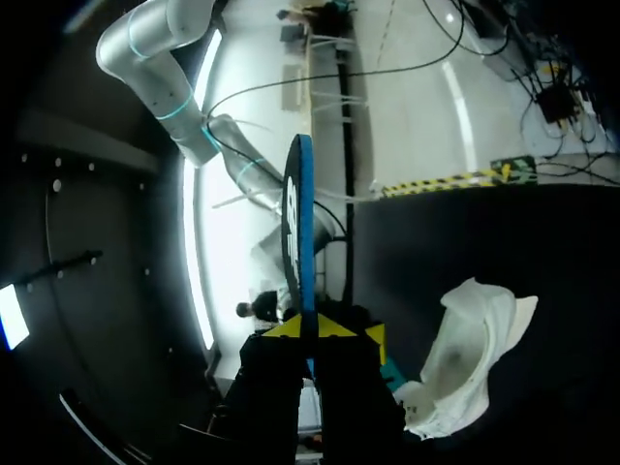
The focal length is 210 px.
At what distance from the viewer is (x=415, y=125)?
1362 mm

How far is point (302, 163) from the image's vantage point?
9.2cm

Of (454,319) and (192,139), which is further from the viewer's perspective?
(192,139)

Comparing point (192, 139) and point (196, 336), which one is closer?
point (192, 139)

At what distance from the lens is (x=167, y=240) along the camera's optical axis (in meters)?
2.671

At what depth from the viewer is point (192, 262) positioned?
254.2 centimetres

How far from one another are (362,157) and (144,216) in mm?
3300

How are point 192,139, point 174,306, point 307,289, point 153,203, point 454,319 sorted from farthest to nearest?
point 174,306
point 153,203
point 192,139
point 454,319
point 307,289

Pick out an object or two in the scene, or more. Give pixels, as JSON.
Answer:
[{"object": "white shoe", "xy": [476, 359]}, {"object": "insole", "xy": [298, 223]}]

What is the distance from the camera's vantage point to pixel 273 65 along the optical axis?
2636 millimetres

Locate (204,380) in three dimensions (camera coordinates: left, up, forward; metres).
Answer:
(1.960, -2.640, 2.727)

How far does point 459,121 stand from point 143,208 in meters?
3.700

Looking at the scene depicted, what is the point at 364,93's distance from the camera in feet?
7.337

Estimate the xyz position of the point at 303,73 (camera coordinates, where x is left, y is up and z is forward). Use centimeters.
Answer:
(12.2, 282.7, 268.3)

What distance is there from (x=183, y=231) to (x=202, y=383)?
2834 mm

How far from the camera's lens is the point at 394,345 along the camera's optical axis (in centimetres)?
44.1

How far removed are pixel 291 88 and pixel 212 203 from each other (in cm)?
229.2

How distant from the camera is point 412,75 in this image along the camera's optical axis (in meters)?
1.191
